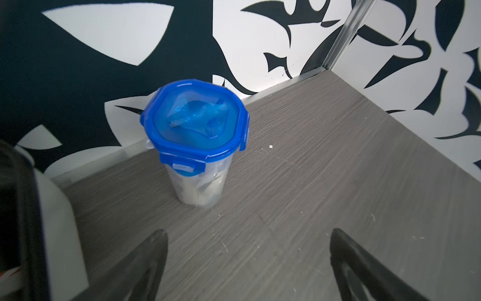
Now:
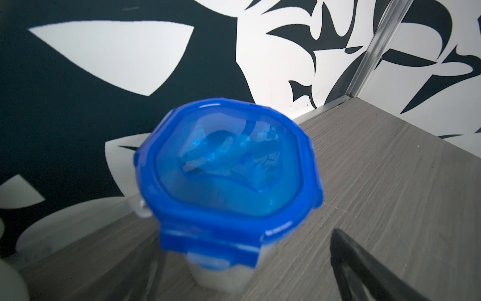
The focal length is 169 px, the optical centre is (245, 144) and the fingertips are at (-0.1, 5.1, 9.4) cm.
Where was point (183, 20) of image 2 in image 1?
[165, 1]
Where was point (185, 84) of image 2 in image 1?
[168, 56]
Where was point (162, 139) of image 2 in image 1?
[156, 106]
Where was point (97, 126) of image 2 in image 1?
[98, 89]
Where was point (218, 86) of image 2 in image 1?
[196, 57]
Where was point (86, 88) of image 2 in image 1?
[87, 59]
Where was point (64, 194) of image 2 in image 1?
[76, 141]
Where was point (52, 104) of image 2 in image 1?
[62, 71]
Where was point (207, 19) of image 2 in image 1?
out of view
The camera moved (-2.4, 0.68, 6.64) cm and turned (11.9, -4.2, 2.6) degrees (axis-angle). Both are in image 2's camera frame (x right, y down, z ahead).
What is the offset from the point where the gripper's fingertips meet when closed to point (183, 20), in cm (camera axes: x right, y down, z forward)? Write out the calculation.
Match in image 1: (165, 1)
Lens distortion: small
With the camera's turn undone = (165, 1) rotated by (-11.9, 4.2, -2.6) degrees = (184, 59)
Shift in y = 59 − 20 = 39 px
Pixels from centre = 59 − 144 = -85 px
Depth = (focal length × move down − pixels from centre × move ahead) / shift = (169 × 0.68 − (-85) × 6.64) / 39 = (114.92 − (-564.4)) / 39 = 679.32 / 39 = 17.4 cm
Right of the camera ≈ -6.4 cm
Down from the camera ≈ -12.0 cm
Offset = (right, down, depth) − fingertips = (-6.4, -12.0, 17.4) − (-0.1, 5.1, 9.4) = (-6.3, -17.1, 8.0) cm
If I closed now, would that point be between the fingertips? no
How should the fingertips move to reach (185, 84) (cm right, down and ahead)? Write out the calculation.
Match in image 1: (168, 56)
Lens distortion: small, but non-square pixels can throw off triangulation
Depth by eye ≈ 20.8 cm
Right of the camera ≈ -7.3 cm
Down from the camera ≈ -6.9 cm
Offset = (right, down, depth) − fingertips = (-7.3, -6.9, 20.8) − (-0.1, 5.1, 9.4) = (-7.2, -12.0, 11.4) cm
If I closed now, would that point be between the fingertips? no
